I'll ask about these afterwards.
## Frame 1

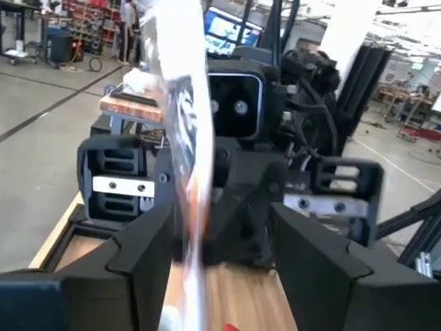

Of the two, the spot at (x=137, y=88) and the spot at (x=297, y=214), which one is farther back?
The spot at (x=137, y=88).

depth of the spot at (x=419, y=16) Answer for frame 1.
Roughly 190.6 inches.

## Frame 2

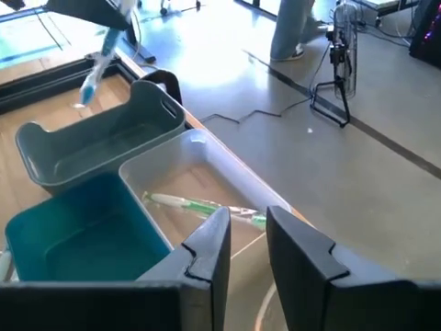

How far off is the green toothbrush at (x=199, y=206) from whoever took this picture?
Roughly 14.7 inches.

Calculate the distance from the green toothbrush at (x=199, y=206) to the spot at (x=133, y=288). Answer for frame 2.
Roughly 13.5 inches.

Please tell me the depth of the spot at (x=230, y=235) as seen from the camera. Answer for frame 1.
Roughly 5.3 inches.

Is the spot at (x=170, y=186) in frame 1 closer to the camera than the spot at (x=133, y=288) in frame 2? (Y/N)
N.

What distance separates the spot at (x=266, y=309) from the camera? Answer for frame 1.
Roughly 21.8 inches.

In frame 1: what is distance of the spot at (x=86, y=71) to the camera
Roughly 218.0 inches.

